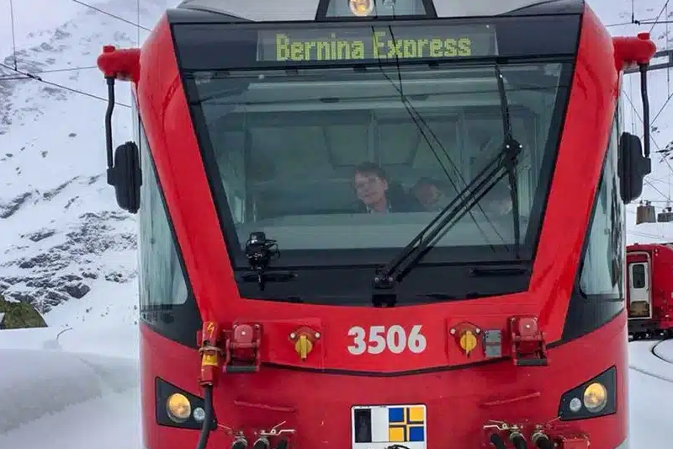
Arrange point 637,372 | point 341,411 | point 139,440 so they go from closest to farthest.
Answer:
point 341,411 < point 139,440 < point 637,372

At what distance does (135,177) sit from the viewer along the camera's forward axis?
157 inches

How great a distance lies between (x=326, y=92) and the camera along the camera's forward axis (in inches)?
149

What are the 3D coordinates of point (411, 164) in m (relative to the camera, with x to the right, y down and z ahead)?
(0.32, -0.25, 3.71)

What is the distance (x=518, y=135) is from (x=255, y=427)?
63.7 inches

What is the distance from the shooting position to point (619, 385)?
3.61 meters

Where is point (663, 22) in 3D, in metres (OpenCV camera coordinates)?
(6.22, -3.85, 16.54)

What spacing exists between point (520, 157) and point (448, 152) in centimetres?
30

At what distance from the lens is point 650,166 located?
411 cm

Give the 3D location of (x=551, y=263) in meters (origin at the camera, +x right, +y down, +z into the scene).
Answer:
(0.87, 0.16, 3.53)

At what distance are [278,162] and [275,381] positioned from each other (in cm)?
96

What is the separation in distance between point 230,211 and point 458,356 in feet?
3.65

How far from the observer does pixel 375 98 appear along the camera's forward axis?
376 cm

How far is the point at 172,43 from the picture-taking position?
3797 mm

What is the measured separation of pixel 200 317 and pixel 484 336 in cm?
113

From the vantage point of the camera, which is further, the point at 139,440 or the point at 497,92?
the point at 139,440

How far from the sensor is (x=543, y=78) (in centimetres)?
373

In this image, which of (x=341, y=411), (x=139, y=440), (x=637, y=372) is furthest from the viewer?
(x=637, y=372)

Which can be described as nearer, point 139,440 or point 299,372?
point 299,372

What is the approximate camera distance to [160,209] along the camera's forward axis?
148 inches

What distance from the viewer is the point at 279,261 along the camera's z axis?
3.54 m

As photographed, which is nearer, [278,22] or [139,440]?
[278,22]

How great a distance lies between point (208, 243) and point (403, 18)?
1316 mm
